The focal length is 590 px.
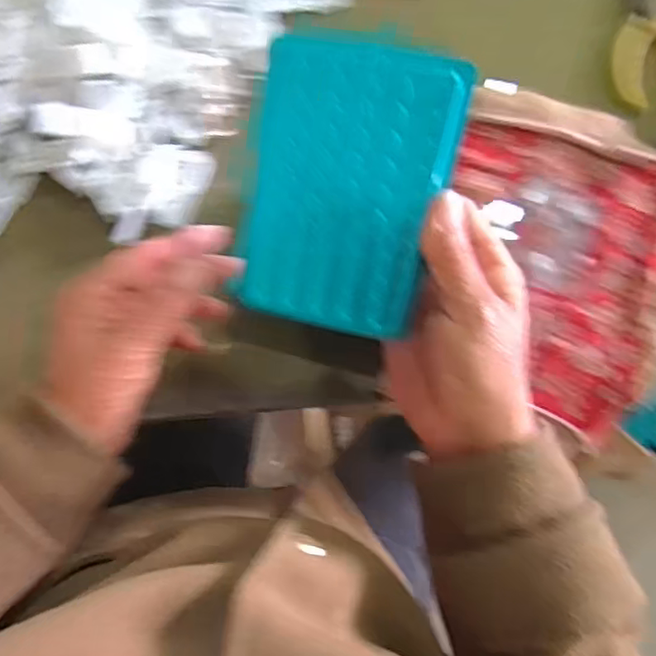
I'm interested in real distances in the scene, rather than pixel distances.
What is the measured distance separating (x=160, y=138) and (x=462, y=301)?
0.269 meters

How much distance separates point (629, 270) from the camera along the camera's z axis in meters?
0.434

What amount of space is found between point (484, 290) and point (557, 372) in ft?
0.543

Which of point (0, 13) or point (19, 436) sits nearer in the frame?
point (19, 436)

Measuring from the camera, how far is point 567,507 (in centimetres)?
28.7

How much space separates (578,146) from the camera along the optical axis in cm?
44.9

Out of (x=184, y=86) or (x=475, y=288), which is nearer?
(x=475, y=288)

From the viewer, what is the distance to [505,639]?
0.282 m

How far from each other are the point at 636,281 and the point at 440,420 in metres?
0.222

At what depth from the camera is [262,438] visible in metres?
1.113

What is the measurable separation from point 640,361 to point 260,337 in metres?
0.257

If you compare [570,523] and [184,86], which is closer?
[570,523]

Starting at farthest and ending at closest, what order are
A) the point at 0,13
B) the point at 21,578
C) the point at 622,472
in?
the point at 622,472, the point at 0,13, the point at 21,578

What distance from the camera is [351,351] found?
40.4 cm

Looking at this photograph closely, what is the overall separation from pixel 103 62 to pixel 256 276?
214 millimetres

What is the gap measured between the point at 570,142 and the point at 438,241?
21.8cm

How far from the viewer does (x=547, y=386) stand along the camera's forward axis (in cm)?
41.1

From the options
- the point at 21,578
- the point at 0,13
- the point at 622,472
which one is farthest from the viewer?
the point at 622,472

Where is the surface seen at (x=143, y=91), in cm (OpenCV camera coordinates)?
(-13.1, -16.4, 43.1)

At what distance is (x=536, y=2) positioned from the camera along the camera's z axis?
51.6 centimetres

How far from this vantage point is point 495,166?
44.5 cm

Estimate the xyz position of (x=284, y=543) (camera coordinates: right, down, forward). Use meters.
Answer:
(-0.020, 0.099, 0.263)

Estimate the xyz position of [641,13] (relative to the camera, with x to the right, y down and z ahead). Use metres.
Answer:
(0.227, -0.226, 0.487)
